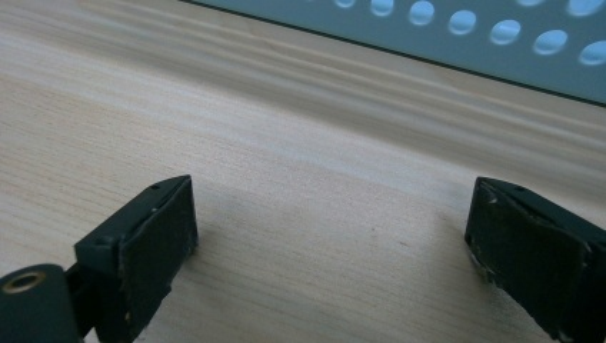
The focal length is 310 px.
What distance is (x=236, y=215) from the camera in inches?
4.08

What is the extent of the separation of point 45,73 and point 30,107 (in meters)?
0.019

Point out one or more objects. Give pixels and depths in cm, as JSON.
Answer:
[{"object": "basket wall", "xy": [442, 36], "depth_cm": 12.0}]

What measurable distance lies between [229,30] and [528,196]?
0.443 ft

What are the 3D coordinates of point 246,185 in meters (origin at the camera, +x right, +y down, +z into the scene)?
(-0.020, 0.005, 0.109)

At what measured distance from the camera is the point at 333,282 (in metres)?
0.093

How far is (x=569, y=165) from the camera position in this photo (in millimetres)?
111

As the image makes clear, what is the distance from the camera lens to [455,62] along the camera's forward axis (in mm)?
128

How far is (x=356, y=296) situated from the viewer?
0.092 meters

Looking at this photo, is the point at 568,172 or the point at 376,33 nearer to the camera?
the point at 568,172

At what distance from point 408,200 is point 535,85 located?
7.5cm

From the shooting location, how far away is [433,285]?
9.3 centimetres

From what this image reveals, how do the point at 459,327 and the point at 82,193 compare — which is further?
the point at 82,193

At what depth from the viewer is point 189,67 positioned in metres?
0.135

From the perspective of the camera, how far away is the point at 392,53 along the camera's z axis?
137 millimetres

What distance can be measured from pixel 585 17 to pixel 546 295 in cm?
9.0

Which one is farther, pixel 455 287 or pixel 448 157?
pixel 448 157

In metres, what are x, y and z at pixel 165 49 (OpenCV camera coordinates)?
(-0.063, -0.055, 0.141)
